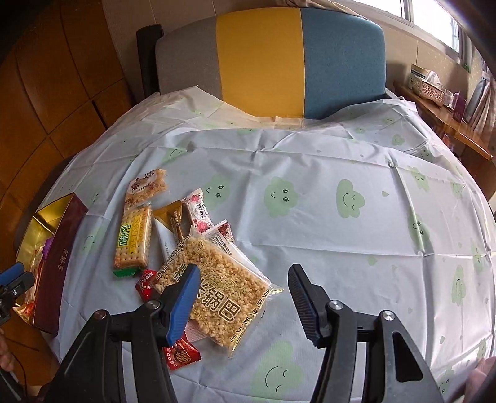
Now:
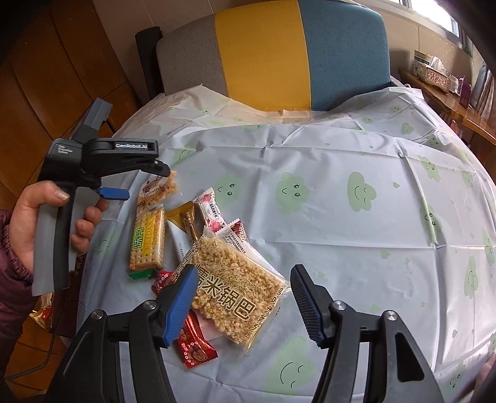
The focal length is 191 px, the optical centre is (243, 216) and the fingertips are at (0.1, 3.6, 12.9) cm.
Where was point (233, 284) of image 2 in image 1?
[218, 285]
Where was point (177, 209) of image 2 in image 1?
[165, 208]
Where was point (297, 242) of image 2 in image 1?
[284, 246]
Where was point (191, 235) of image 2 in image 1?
[177, 234]
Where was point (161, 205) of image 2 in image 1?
[149, 202]
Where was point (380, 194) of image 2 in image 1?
[369, 202]
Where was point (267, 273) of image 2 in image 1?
[252, 276]
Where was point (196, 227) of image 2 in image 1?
[183, 226]
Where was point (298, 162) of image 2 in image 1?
[289, 167]
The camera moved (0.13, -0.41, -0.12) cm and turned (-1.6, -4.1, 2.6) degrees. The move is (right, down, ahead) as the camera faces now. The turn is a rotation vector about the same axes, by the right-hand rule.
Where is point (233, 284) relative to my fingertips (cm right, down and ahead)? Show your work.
In image 1: (218, 285)
Lens distortion: small
Corrected for the turn = (218, 285) rotated by (1.6, 4.1, -2.6) degrees = (235, 279)
Disparity in y = 279 - 284 = -5 px, too small to triangulate
Depth ≈ 16.7 cm
Right of the camera ≈ -0.9 cm
Down from the camera ≈ 6.2 cm
From the fingertips = (right, down, depth) - fingertips = (-0.9, 6.2, 16.7) - (0.1, 3.6, 12.9) = (-1.0, 2.6, 3.8) cm
Would the fingertips close on that exact spot? no
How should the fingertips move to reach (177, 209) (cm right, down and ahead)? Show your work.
In image 1: (165, 208)
Lens distortion: small
Corrected for the turn = (165, 208) rotated by (1.6, 4.1, -2.6) degrees = (180, 206)
Disparity in x = 180 - 177 = 3 px, too small to triangulate
Depth ≈ 25.5 cm
Right of the camera ≈ -9.3 cm
Down from the camera ≈ -1.0 cm
From the fingertips = (right, down, depth) - fingertips = (-9.3, -1.0, 25.5) - (0.1, 3.6, 12.9) = (-9.4, -4.6, 12.6) cm
Would the fingertips close on that exact spot? no
